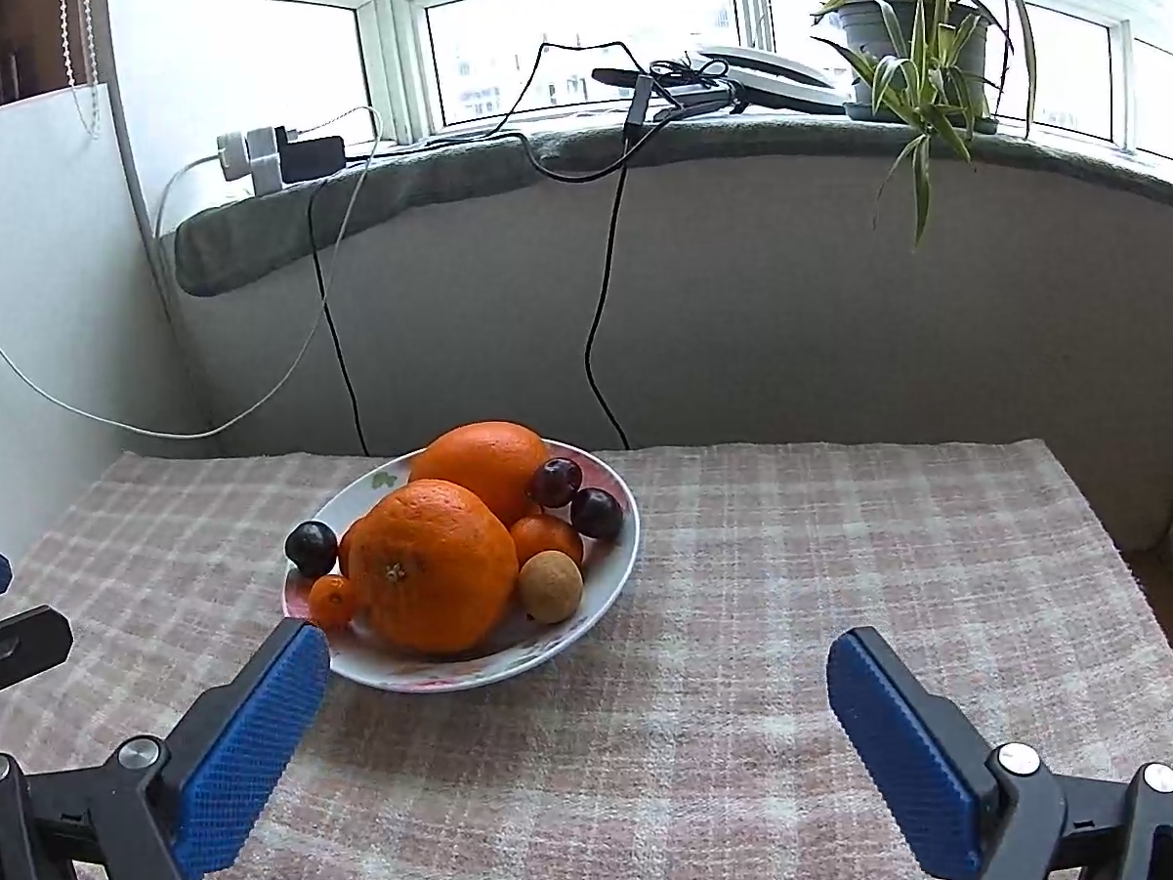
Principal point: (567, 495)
Query: Along the camera axes (x right, y down, z forward), how far is the potted spider plant from the camera in each direction? Give signed values in inches.
Result: 8.6, -10.3, 9.8
